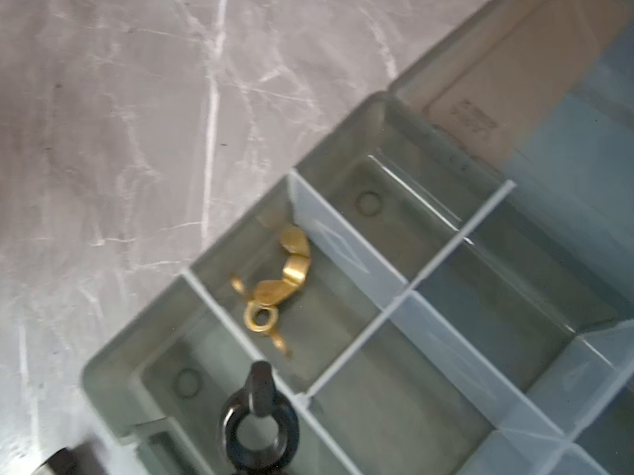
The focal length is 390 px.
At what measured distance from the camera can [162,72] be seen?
0.274 meters

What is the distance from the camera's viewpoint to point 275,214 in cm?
20.4

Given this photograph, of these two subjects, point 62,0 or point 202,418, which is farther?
point 62,0

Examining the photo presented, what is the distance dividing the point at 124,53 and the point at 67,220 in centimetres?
12.6

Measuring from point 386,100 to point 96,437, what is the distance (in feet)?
0.743

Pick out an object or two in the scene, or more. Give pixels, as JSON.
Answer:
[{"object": "black wing nut", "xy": [260, 428]}]

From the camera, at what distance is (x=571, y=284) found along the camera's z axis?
0.653 ft

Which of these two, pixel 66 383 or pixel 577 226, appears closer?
pixel 66 383

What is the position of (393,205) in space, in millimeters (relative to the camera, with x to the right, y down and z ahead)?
(42, -16, 240)

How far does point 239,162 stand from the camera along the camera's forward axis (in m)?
0.251

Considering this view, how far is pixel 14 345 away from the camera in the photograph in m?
0.207

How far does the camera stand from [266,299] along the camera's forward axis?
202mm

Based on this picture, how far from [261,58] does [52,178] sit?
0.531ft

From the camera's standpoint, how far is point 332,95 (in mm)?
269

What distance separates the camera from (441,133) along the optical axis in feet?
0.664

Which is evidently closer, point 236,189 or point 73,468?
point 73,468

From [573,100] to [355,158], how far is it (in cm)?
13.4

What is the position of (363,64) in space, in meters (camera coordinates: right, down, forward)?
(0.028, -0.106, 0.277)
